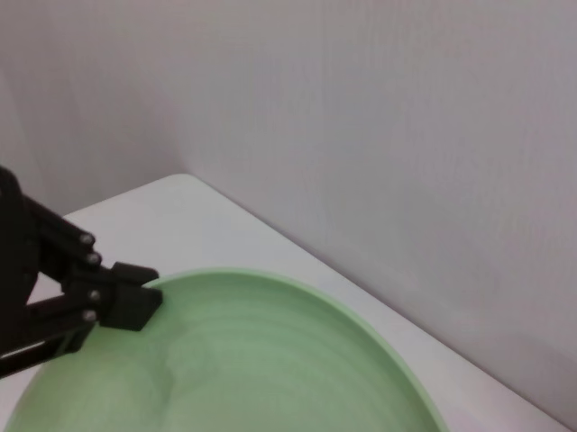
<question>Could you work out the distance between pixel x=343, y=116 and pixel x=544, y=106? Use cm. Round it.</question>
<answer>Around 17 centimeters.</answer>
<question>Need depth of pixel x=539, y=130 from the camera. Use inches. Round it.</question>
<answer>Roughly 13 inches from the viewpoint.</answer>
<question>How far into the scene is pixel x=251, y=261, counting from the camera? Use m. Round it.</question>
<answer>Estimated at 0.59 meters.</answer>
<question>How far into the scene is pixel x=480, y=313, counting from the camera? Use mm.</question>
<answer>Depth: 442 millimeters.</answer>
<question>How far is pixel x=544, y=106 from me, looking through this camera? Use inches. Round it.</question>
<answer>Its depth is about 13 inches.</answer>
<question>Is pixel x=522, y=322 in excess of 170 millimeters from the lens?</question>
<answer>Yes.</answer>
